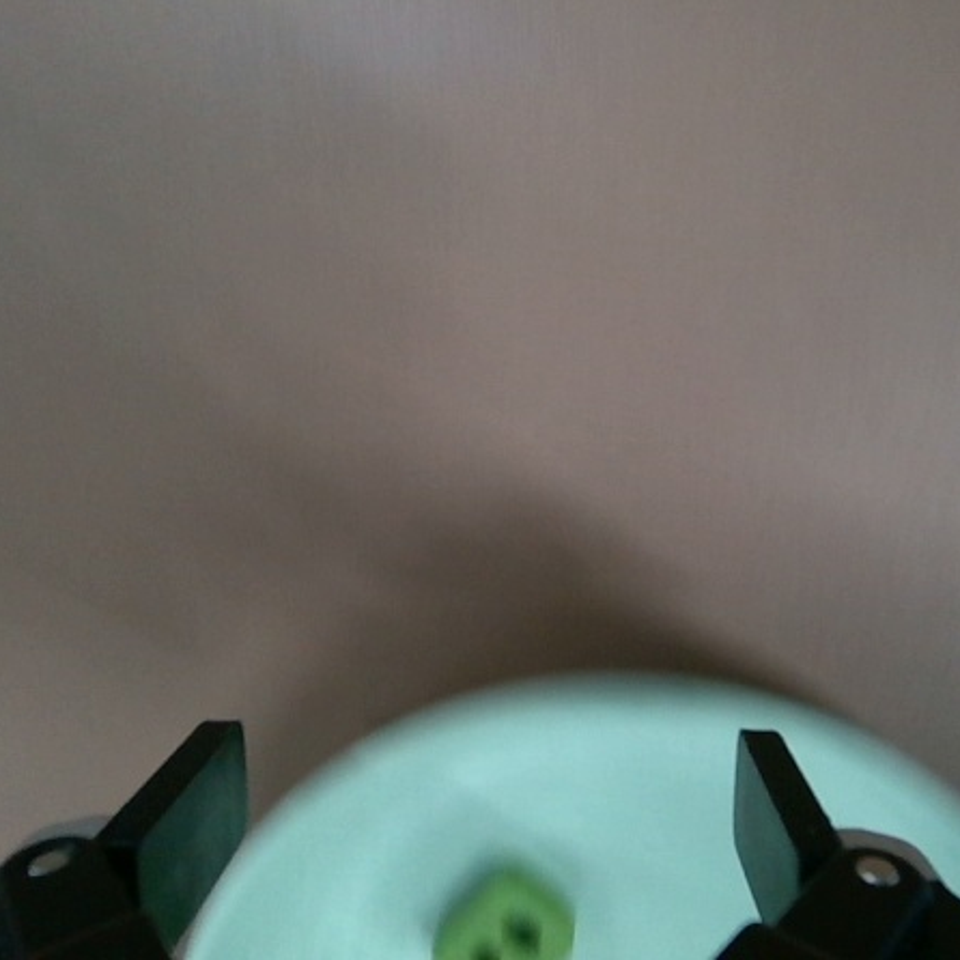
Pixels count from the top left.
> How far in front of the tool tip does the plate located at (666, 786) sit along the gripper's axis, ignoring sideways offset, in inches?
Depth-wise, along the approach, the plate located at (666, 786) lies in front of the fingers by 0.7 in.
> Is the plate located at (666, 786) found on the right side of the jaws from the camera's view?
yes
